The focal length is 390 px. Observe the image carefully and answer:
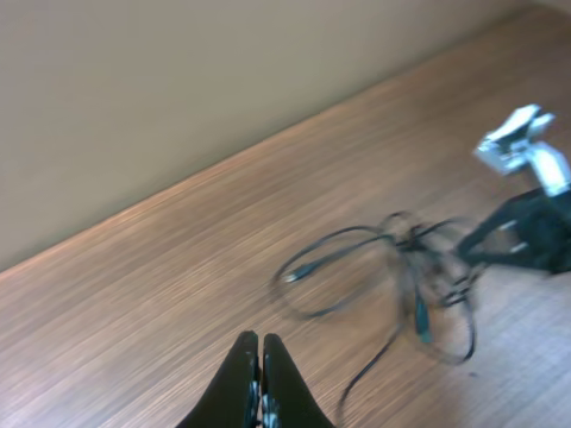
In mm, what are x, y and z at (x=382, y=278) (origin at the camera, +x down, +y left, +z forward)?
(79, -117, 476)

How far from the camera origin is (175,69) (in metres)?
0.445

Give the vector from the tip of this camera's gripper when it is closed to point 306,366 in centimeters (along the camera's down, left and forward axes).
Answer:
(13.1, -2.8, 32.2)

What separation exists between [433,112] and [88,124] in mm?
518

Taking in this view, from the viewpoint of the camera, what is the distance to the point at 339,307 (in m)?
0.455

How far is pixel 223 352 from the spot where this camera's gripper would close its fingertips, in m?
0.357

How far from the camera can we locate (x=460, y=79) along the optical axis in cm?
69.1

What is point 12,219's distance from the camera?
45.0cm

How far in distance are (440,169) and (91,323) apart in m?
0.513

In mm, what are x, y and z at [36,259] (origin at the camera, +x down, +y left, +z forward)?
(60, 330, 488)

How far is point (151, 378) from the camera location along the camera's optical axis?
40.8 centimetres

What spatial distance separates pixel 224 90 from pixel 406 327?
372 millimetres

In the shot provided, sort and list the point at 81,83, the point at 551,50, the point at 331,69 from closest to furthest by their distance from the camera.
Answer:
the point at 81,83 < the point at 331,69 < the point at 551,50

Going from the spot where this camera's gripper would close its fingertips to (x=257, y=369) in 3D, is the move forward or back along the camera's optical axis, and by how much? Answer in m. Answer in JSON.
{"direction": "back", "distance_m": 0.020}

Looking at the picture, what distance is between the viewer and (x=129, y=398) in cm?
39.7

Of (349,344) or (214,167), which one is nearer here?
(349,344)

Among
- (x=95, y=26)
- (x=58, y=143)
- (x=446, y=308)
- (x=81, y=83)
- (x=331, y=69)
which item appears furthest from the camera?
(x=331, y=69)

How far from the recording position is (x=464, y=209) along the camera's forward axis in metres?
0.533

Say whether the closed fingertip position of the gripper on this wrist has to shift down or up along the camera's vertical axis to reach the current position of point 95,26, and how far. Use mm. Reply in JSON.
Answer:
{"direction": "up", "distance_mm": 216}

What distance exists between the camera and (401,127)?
62.3 cm

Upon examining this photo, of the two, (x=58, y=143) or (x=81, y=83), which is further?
(x=58, y=143)

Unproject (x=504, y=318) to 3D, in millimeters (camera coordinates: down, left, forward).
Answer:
(118, -248, 449)

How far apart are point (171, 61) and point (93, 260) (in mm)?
271

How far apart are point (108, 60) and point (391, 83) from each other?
47.7 cm

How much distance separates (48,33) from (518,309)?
570 mm

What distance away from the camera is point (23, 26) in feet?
1.067

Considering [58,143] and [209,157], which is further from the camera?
[209,157]
